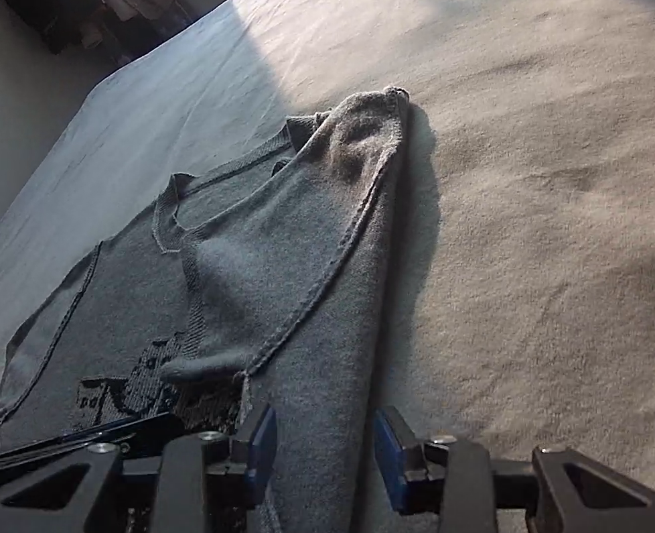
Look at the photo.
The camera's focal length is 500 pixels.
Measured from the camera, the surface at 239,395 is 22.7cm away.
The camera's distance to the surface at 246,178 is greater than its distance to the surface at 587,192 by 19.3cm.
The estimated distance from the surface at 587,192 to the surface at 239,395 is 18.4cm.
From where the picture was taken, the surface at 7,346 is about 50.1cm away.
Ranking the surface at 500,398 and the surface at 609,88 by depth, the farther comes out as the surface at 609,88.
